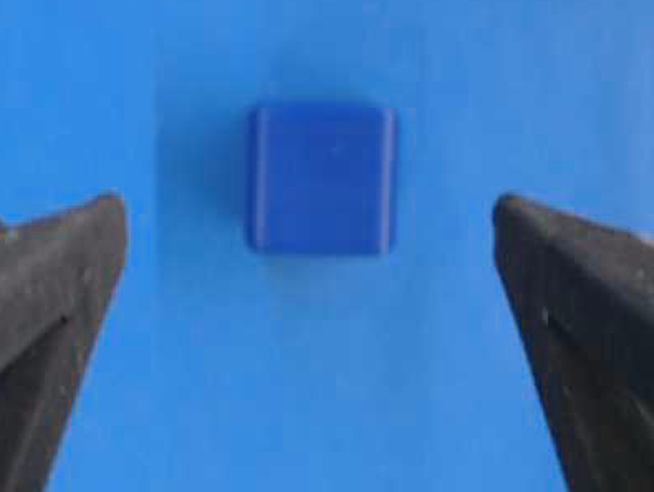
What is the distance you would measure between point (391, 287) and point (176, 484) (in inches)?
3.49

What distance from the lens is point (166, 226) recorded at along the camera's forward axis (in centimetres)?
31.3

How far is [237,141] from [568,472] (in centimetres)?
19.2

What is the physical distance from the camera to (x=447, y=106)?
1.026 ft

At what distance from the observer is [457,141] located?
0.314 m

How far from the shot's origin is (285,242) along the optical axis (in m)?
0.275

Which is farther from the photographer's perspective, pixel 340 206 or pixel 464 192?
pixel 464 192

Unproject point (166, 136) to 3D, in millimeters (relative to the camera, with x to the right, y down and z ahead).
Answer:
(-47, -32, 309)

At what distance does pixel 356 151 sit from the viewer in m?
0.273

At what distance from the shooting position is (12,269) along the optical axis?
0.123 meters

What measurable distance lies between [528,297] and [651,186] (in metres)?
0.186

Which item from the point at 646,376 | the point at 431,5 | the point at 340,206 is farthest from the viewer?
the point at 431,5

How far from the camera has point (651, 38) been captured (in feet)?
1.029

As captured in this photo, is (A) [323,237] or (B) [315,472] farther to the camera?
(B) [315,472]

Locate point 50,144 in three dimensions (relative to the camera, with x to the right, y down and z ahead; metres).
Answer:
(-0.082, -0.030, 0.307)

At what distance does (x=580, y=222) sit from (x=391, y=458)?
195 millimetres

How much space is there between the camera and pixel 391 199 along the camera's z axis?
278 mm

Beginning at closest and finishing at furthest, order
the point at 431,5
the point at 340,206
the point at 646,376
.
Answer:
the point at 646,376, the point at 340,206, the point at 431,5

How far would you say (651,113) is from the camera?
317mm

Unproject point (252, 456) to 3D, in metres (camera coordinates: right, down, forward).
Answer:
(-0.023, 0.064, 0.324)

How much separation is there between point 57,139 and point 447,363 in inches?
5.32

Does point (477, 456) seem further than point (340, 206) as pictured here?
Yes

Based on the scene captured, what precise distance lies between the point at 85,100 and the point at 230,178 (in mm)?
49
